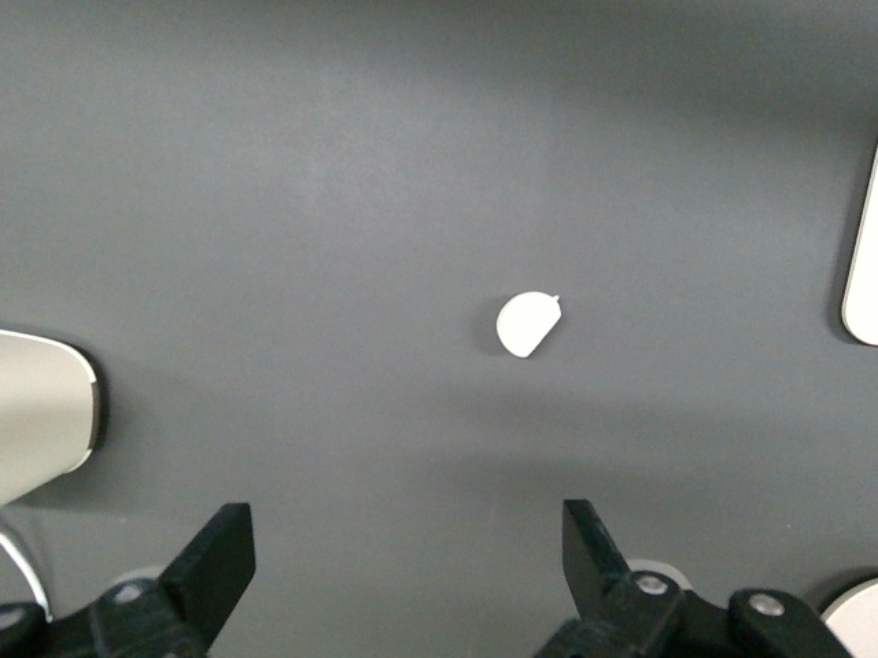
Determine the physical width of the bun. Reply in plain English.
Best guess: 6.3 cm.
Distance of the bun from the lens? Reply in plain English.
The camera is 48.6 cm from the bun.
